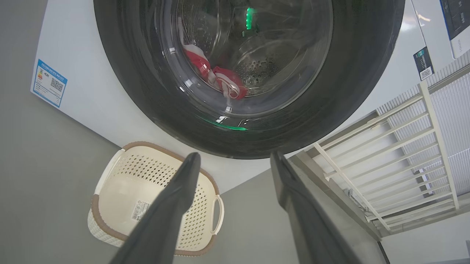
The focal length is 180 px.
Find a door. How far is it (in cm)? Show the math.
Position in the image: (147, 95)
Edges: (118, 79), (379, 79)
Size in pixels = 379 - 118 = 261 px
Actual size ≈ 47.3 cm
Depth = focal length · actual size / size in pixels = 180 · 47.3 / 261 = 32.6 cm
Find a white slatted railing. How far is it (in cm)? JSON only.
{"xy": [403, 146], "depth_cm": 118.8}
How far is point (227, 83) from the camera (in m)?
0.459
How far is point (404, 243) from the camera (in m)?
1.071
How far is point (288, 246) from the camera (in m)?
0.851
